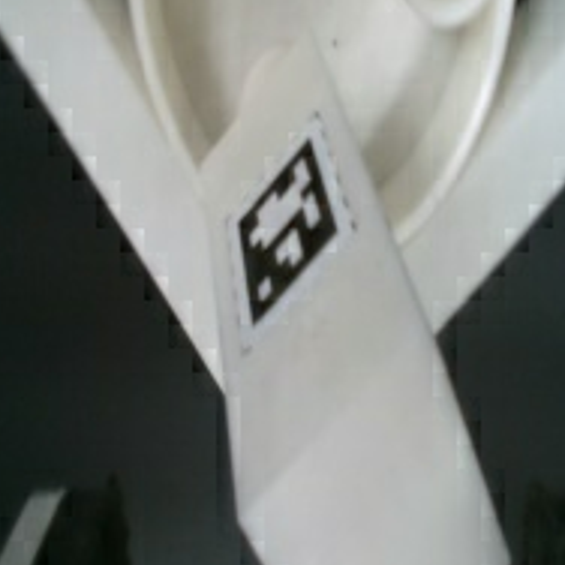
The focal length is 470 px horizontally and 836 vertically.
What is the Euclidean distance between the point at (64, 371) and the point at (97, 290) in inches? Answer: 1.0
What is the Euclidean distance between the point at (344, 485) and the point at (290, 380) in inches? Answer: 0.5
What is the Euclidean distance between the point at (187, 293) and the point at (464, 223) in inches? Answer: 3.3
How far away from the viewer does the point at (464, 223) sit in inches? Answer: 5.6
